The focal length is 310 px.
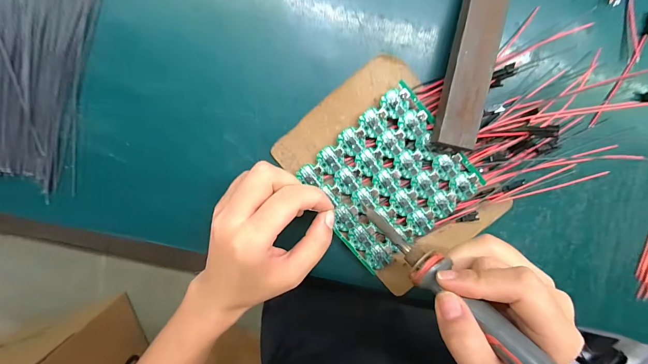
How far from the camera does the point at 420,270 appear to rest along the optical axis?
196mm

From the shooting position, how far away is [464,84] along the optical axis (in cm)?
23.0

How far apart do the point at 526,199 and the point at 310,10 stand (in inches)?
9.50

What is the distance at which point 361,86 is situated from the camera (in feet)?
0.82

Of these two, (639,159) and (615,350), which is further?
(615,350)

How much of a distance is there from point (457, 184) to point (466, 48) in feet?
0.34

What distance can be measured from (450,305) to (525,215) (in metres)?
0.15

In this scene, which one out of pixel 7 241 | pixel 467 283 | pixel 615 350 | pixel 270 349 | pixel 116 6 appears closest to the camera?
pixel 467 283

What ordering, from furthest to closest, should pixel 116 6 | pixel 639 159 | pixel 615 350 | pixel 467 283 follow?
pixel 615 350, pixel 639 159, pixel 116 6, pixel 467 283

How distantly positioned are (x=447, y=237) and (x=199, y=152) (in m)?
0.22

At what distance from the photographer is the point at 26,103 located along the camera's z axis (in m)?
0.24

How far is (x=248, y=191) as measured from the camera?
0.20 m

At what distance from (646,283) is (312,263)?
0.32 meters

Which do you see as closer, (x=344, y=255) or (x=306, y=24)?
(x=306, y=24)

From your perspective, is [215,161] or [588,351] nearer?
[215,161]

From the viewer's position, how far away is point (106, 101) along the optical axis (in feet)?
0.82

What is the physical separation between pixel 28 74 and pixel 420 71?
29.9 cm

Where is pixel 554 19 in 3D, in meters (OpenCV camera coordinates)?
(0.190, -0.134, 0.258)

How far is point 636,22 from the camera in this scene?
0.851 feet

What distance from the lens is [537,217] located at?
28.1cm

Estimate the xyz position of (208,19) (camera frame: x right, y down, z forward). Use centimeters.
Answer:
(-8.9, -12.5, 24.3)

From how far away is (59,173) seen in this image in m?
0.25

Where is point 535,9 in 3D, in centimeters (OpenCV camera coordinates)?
(17.2, -14.0, 25.5)
